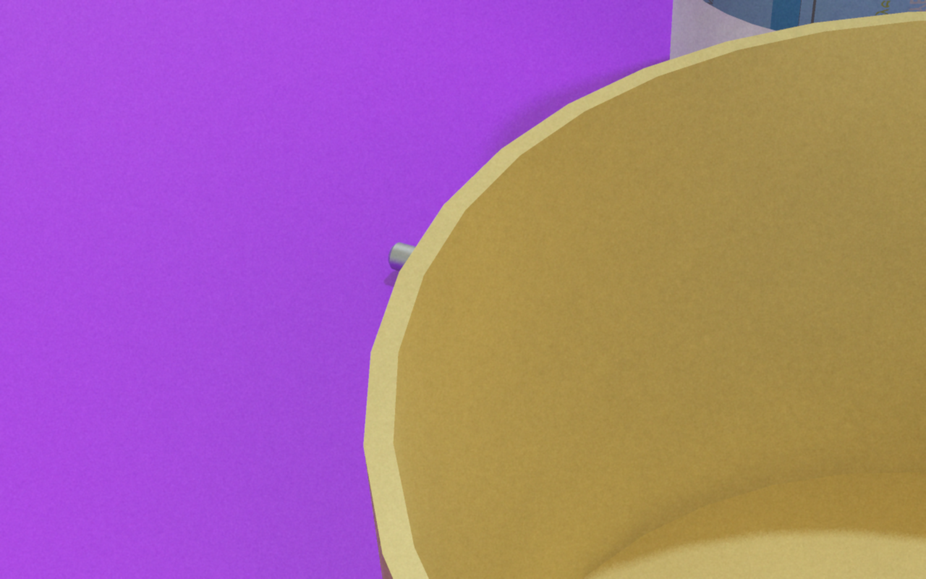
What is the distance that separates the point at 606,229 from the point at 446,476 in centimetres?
4.7

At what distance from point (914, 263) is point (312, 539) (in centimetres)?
11.7

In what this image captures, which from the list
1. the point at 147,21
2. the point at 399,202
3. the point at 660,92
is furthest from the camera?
the point at 147,21

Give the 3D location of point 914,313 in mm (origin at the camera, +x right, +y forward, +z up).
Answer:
(77, 244, -4)

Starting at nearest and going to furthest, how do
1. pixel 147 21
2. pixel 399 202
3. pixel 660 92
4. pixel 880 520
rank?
pixel 660 92, pixel 880 520, pixel 399 202, pixel 147 21

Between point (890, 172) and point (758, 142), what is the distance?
0.025 meters

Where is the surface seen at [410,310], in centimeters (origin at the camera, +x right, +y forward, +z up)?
(-0.6, 16.1, -0.2)

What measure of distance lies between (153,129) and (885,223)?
0.711ft

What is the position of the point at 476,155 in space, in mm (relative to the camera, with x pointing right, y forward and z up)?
(3, 368, 34)

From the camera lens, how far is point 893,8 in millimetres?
319

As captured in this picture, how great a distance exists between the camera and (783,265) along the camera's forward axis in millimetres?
235

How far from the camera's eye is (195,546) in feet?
0.861

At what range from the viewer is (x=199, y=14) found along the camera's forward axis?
44.0 cm

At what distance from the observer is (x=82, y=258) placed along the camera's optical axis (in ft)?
1.108

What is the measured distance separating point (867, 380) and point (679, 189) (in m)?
0.062

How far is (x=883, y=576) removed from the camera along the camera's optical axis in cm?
24.6

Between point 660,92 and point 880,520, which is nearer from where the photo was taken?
point 660,92

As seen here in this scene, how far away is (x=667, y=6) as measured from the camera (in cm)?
43.3

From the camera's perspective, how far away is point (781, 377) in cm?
24.9

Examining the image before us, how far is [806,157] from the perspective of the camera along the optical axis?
224 mm

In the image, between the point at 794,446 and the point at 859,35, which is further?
the point at 794,446

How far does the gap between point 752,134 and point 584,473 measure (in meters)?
0.061

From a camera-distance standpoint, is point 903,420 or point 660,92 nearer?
point 660,92
